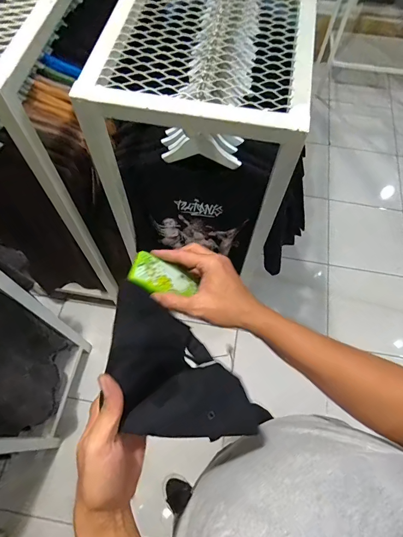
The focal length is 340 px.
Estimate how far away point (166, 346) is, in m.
0.32
